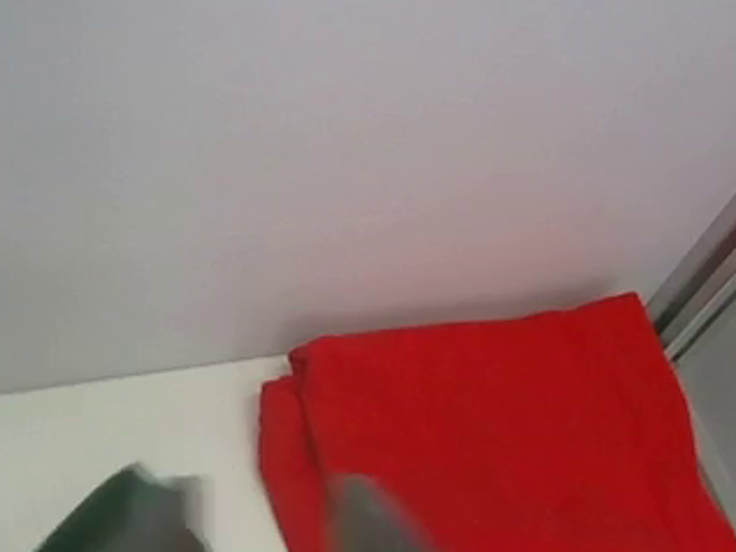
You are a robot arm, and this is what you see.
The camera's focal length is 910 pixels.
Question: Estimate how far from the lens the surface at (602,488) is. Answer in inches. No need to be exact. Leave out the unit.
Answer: 17

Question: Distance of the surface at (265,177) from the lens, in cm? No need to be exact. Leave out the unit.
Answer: 36

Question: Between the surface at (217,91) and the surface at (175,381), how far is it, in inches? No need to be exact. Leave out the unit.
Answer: 7

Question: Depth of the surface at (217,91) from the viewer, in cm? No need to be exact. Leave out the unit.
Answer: 32

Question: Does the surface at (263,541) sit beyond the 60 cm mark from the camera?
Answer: no

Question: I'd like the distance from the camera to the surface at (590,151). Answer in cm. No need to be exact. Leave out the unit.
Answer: 41

